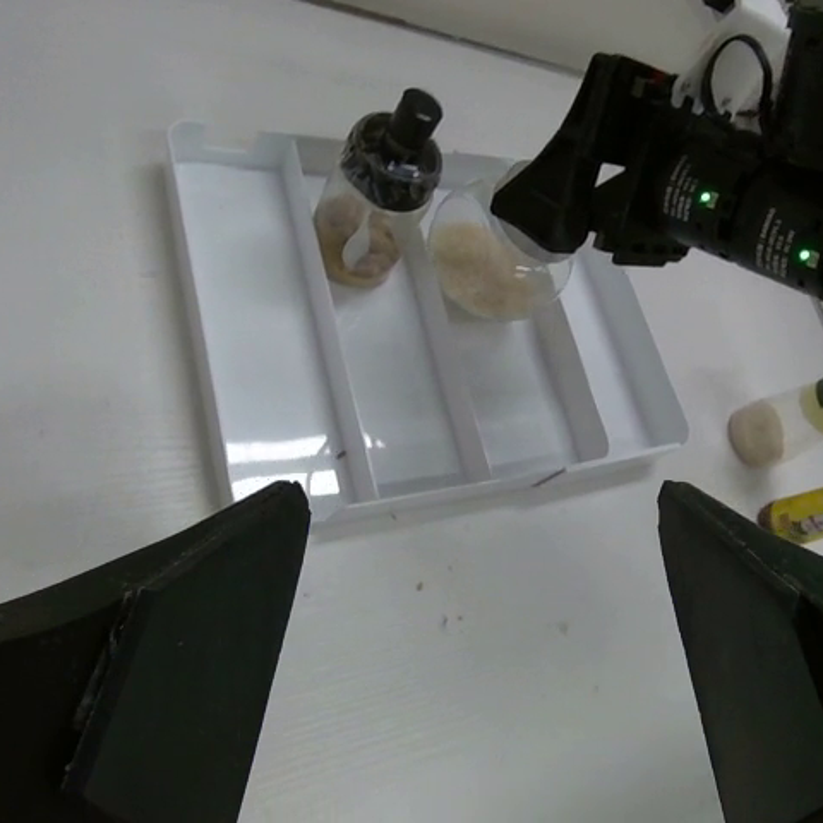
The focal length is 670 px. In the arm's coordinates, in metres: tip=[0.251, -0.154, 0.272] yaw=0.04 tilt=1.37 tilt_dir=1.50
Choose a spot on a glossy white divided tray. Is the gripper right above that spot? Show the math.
Glossy white divided tray: at (383, 398)
Where the gripper would land: (258, 644)
Error right in the picture ≈ 0.056 m
Error up in the picture ≈ 0.161 m
Picture right, in the arm's axes = (cos(yaw), sin(yaw)) = (cos(0.04), sin(0.04)) = (0.999, 0.040)
Picture up, in the arm's axes = (-sin(yaw), cos(yaw)) = (-0.040, 0.999)
Move = error right × picture right + error up × picture up = 0.056 × (0.999, 0.040) + 0.161 × (-0.040, 0.999) = (0.050, 0.163) m
New position = tip + move = (0.251, -0.154) + (0.050, 0.163) = (0.301, 0.009) m
Length of the move = √(0.050² + 0.163²) = 0.170 m
Lined up (within 0.02 m)? 0.170 ≥ 0.02, so no
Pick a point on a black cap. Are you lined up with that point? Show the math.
Black cap: at (412, 124)
Where the gripper would land: (258, 644)
Error right in the picture ≈ 0.017 m
Error up in the picture ≈ 0.260 m
Picture right, in the arm's axes = (cos(yaw), sin(yaw)) = (cos(0.04), sin(0.04)) = (0.999, 0.040)
Picture up, in the arm's axes = (-sin(yaw), cos(yaw)) = (-0.040, 0.999)
Move = error right × picture right + error up × picture up = 0.017 × (0.999, 0.040) + 0.260 × (-0.040, 0.999) = (0.007, 0.260) m
New position = tip + move = (0.251, -0.154) + (0.007, 0.260) = (0.258, 0.106) m
Length of the move = √(0.007² + 0.260²) = 0.260 m
Lined up (within 0.02 m)? 0.260 ≥ 0.02, so no
